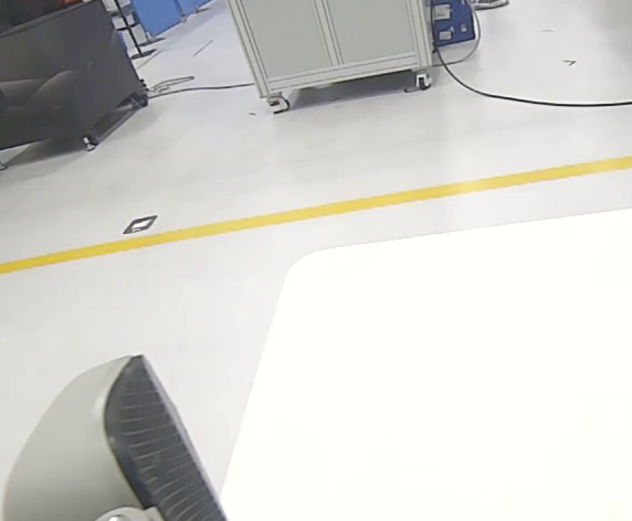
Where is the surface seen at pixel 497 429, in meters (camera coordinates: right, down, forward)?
(0.101, 0.094, 0.279)

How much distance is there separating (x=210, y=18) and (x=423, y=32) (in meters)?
3.893

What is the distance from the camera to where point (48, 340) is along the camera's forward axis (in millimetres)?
1965

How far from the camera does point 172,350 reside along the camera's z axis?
1.696m

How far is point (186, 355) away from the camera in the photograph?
5.433 feet

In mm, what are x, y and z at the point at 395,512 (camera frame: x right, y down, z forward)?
(38, 130, 259)

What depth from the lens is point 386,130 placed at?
2574 millimetres

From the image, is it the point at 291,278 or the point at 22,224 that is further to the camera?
the point at 22,224

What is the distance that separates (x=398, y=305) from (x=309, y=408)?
0.107m

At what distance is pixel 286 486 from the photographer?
296mm

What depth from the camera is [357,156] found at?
2.442 metres

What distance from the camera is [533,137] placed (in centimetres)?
213.7

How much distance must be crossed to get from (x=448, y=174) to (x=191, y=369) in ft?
3.845

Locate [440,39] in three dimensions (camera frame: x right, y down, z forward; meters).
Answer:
(0.725, -1.284, 3.300)

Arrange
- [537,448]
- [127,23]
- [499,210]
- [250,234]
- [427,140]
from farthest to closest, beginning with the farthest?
[127,23], [427,140], [250,234], [499,210], [537,448]

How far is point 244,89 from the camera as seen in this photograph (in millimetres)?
3686

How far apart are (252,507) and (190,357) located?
4.580ft

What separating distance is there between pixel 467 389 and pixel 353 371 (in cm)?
8.1

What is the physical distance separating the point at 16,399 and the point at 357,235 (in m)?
1.163

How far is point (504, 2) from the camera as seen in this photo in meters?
3.829

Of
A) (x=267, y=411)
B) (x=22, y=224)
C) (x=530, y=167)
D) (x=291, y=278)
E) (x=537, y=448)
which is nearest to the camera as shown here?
(x=537, y=448)

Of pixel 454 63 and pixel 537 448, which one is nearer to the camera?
pixel 537 448

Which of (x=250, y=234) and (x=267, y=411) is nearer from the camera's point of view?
(x=267, y=411)
